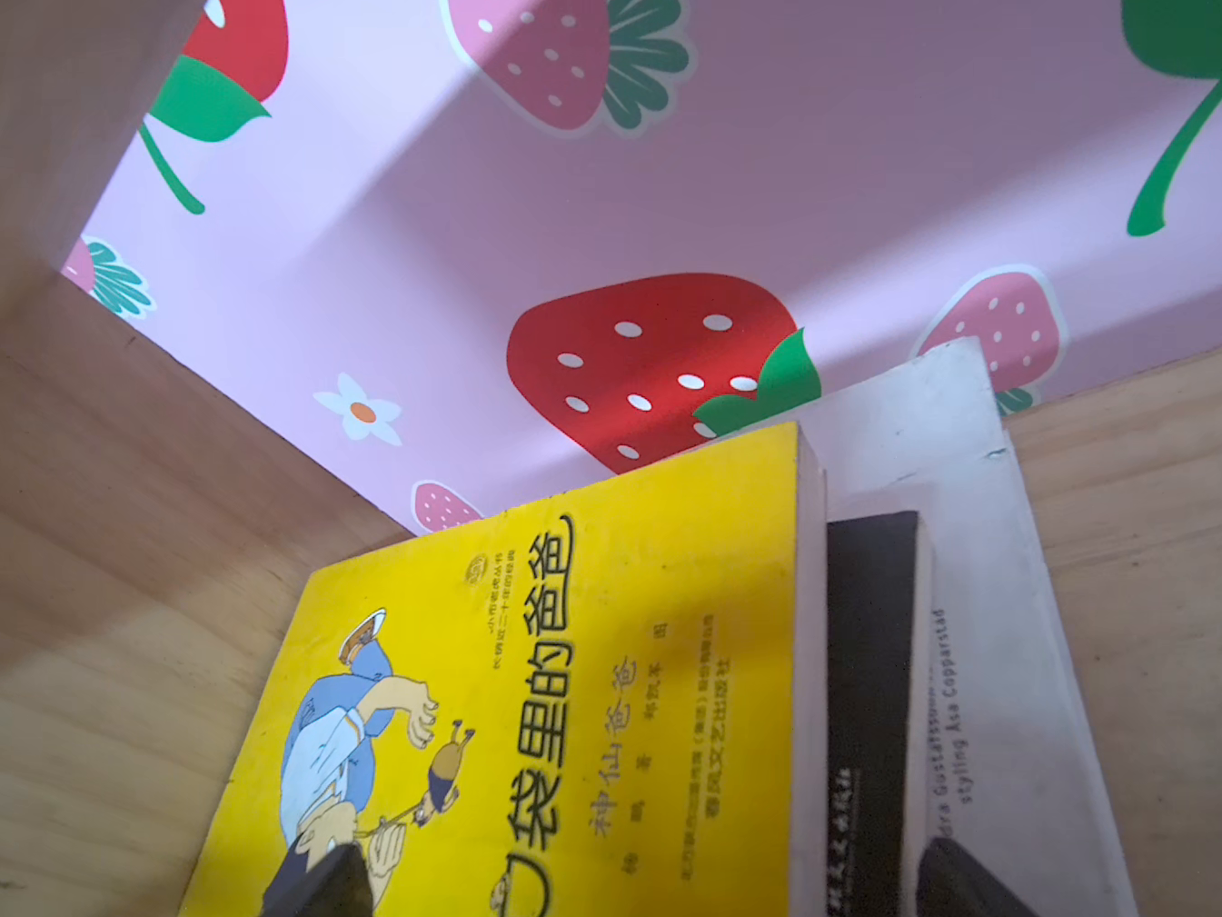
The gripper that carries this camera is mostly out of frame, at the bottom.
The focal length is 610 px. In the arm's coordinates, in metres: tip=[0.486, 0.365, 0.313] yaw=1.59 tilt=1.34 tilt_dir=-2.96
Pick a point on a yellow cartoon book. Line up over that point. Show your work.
Yellow cartoon book: pixel (541, 716)
Spot straight below the gripper: (698, 913)
Error right in the picture ≈ -0.033 m
Error up in the picture ≈ 0.044 m
Picture right, in the arm's axes = (cos(yaw), sin(yaw)) = (cos(1.59), sin(1.59)) = (-0.019, 1.000)
Picture up, in the arm's axes = (-sin(yaw), cos(yaw)) = (-1.000, -0.019)
Move = error right · picture right + error up · picture up = -0.033 · (-0.019, 1.000) + 0.044 · (-1.000, -0.019) = (-0.043, -0.034) m
New position = tip + move = (0.486, 0.365) + (-0.043, -0.034) = (0.443, 0.331) m
Length of the move = √((-0.043)² + (-0.034)²) = 0.055 m
Lined up before the move (within 0.02 m)? 0.055 ≥ 0.02, so no
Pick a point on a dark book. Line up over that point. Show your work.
Dark book: pixel (886, 641)
Spot straight below the gripper: (698, 913)
Error right in the picture ≈ 0.042 m
Error up in the picture ≈ 0.044 m
Picture right, in the arm's axes = (cos(yaw), sin(yaw)) = (cos(1.59), sin(1.59)) = (-0.019, 1.000)
Picture up, in the arm's axes = (-sin(yaw), cos(yaw)) = (-1.000, -0.019)
Move = error right · picture right + error up · picture up = 0.042 · (-0.019, 1.000) + 0.044 · (-1.000, -0.019) = (-0.045, 0.041) m
New position = tip + move = (0.486, 0.365) + (-0.045, 0.041) = (0.441, 0.406) m
Length of the move = √((-0.045)² + 0.041²) = 0.061 m
Lined up before the move (within 0.02 m)? 0.061 ≥ 0.02, so no
